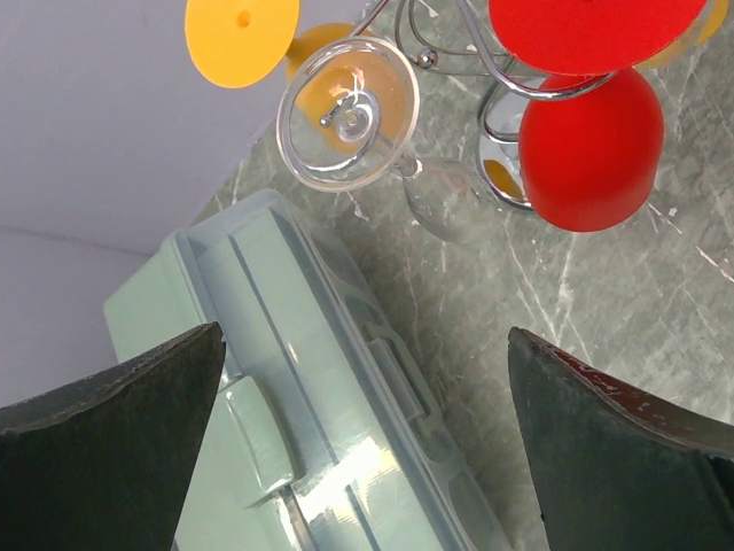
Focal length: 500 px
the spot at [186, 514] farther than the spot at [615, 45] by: 23.4 cm
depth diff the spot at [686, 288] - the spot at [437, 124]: -14.0 cm
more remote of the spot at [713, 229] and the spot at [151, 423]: The spot at [713, 229]
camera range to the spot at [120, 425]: 9.3 cm
